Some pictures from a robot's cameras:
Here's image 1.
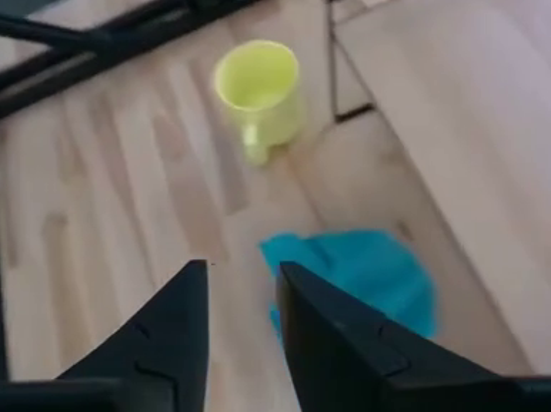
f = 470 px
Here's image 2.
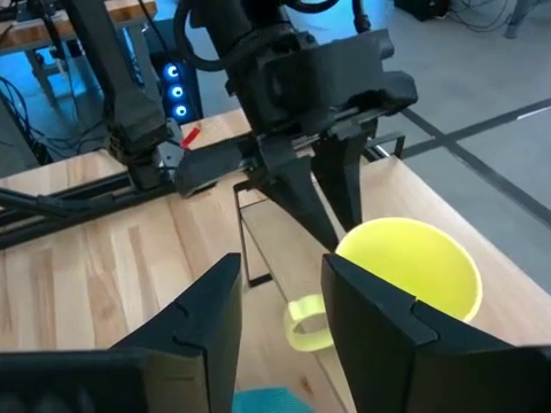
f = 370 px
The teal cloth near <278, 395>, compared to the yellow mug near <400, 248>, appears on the left side in the image.
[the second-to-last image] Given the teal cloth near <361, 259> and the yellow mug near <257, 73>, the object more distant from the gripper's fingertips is the yellow mug.
